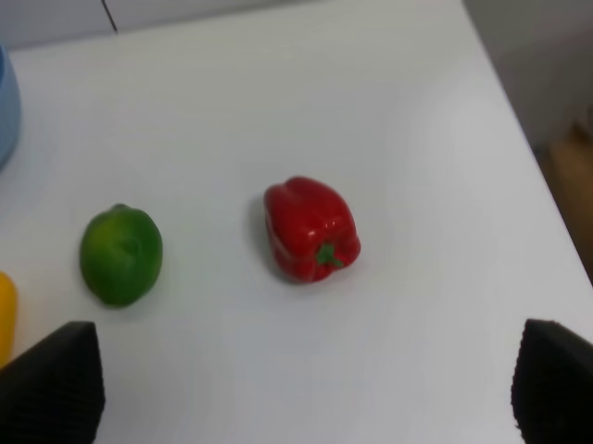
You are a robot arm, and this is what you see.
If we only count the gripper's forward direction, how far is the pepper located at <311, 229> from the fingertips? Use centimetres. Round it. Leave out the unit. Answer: 30
